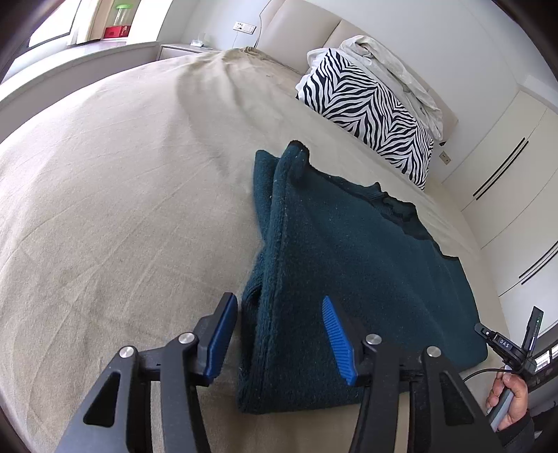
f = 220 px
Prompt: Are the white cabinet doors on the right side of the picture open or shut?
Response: The white cabinet doors are shut.

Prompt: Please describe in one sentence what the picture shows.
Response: A dark teal fabric item lies on a bed with a beige sheet, with a black-and-white striped pillow behind it, gripper fingers with blue strips in the foreground, and a hand holding another device at the right edge.

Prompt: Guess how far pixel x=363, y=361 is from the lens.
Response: 2.5 in

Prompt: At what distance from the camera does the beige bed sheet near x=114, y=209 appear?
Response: 4.6 in

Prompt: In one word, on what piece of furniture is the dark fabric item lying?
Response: Bed

